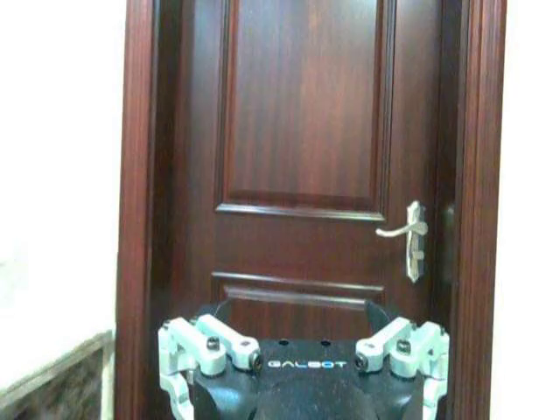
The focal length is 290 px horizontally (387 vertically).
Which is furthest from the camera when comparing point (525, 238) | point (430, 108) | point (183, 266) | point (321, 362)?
point (183, 266)

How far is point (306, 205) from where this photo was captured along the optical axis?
0.713 meters

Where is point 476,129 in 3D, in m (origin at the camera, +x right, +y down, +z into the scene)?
(0.385, -0.128, 0.565)

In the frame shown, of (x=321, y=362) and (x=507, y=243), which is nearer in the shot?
(x=321, y=362)

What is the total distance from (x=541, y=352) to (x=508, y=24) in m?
0.500

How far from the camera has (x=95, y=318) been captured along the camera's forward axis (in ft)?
2.187

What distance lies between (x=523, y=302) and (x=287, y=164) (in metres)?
0.551

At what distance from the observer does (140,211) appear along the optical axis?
2.090 ft

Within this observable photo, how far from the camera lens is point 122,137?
0.634 meters

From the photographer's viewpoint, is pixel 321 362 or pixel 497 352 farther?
pixel 497 352

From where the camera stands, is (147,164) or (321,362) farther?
(147,164)

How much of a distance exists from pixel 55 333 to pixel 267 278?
465 mm

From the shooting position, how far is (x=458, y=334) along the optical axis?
58.1 cm

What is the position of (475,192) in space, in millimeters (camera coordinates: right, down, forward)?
(385, -33, 567)

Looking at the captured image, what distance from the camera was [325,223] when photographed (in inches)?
27.86

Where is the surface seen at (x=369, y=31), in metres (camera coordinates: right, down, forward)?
(0.210, -0.338, 0.696)

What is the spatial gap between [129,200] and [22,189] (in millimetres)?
333

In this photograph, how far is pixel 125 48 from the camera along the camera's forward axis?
0.637 metres

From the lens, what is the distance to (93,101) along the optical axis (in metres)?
0.690

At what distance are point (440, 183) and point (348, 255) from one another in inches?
9.74

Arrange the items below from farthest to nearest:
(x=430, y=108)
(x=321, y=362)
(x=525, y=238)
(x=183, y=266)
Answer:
(x=183, y=266) → (x=430, y=108) → (x=525, y=238) → (x=321, y=362)

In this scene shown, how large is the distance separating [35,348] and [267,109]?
24.23 inches

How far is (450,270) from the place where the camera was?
2.019 feet
